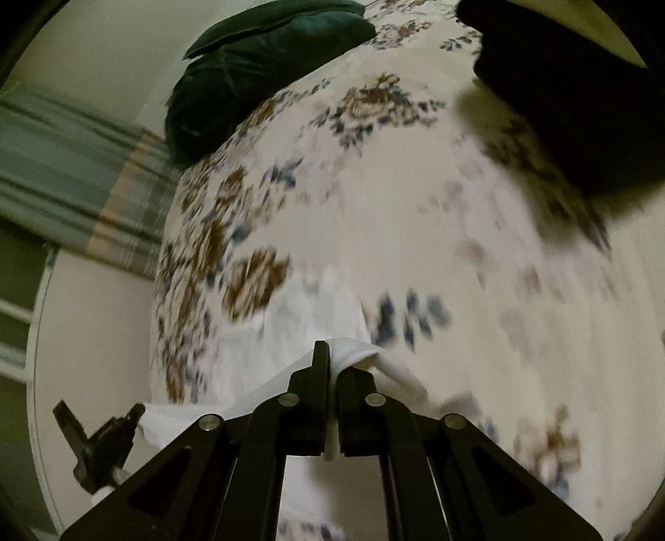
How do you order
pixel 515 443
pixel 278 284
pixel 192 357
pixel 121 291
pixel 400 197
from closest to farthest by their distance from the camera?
pixel 515 443 → pixel 400 197 → pixel 278 284 → pixel 192 357 → pixel 121 291

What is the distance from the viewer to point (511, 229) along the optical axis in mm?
235

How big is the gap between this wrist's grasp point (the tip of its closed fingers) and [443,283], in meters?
0.195

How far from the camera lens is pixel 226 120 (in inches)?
31.91

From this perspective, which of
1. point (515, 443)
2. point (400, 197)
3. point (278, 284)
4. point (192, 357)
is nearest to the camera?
point (515, 443)

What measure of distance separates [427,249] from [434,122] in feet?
0.781

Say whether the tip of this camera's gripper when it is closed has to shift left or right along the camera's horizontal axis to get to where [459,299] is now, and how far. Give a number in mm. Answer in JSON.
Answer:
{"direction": "right", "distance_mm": 140}

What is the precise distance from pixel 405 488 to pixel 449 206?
31.6 cm

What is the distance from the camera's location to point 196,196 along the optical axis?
87.0cm

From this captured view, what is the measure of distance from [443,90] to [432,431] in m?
0.530

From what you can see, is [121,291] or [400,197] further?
[121,291]

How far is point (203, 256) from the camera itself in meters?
0.662

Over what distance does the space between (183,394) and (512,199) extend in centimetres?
81.0

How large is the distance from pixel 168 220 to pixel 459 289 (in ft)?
4.240

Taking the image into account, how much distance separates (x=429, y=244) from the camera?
294 mm

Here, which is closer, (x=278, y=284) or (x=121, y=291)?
(x=278, y=284)

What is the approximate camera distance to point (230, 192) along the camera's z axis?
673 millimetres

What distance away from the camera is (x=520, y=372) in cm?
19.5

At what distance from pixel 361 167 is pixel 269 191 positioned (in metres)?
0.236

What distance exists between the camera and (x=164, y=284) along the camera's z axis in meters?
0.840

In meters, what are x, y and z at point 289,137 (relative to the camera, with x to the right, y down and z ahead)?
(-0.103, -0.367, 0.567)

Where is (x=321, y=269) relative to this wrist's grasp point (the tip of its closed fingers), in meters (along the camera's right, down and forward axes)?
(-0.014, -0.058, 0.259)

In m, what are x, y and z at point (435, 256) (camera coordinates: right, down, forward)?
(0.125, -0.032, 0.286)

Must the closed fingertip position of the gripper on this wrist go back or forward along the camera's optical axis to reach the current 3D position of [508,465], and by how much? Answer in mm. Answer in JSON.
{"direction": "back", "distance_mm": 88}

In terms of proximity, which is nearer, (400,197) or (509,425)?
(509,425)

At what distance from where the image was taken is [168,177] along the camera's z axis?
3.636ft

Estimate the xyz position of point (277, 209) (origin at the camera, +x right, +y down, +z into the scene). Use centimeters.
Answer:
(-11.0, -15.0, 50.1)
